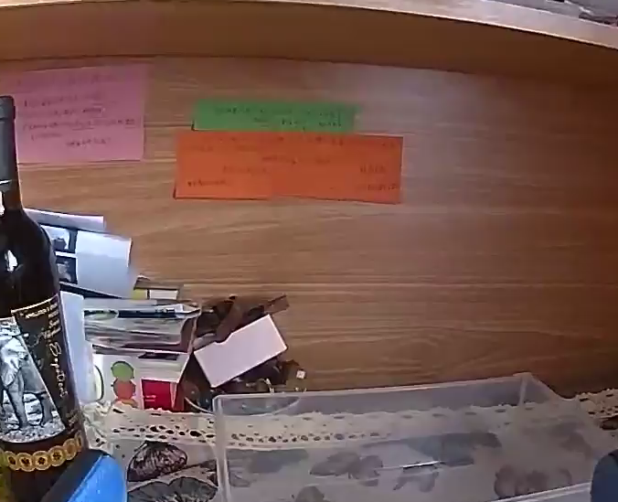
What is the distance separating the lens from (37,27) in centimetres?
31.6

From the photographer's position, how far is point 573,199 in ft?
1.782

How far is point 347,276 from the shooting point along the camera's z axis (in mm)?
533

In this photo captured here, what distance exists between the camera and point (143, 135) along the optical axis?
1.580 feet

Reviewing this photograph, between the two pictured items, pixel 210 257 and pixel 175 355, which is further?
pixel 210 257

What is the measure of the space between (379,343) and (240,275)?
0.153 m

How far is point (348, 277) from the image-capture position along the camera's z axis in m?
0.533

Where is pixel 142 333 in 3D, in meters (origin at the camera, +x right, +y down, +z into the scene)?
(-0.122, 0.058, 0.393)

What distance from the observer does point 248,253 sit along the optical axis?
517 millimetres

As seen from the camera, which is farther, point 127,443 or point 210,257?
point 210,257

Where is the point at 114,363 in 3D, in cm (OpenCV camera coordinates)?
(-14.8, 8.2, 39.9)

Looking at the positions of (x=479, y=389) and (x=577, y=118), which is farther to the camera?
(x=577, y=118)

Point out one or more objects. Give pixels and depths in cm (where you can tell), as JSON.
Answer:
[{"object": "dark wine bottle", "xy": [17, 317], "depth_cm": 30.8}, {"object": "clear plastic bin", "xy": [406, 464]}, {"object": "cluttered shelf", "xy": [269, 6], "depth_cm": 28.5}]

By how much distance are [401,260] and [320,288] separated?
8.3 centimetres

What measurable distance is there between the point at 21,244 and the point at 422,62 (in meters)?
0.353

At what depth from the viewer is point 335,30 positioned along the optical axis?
35.0cm

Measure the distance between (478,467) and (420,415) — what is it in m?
0.067

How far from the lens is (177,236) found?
505 mm
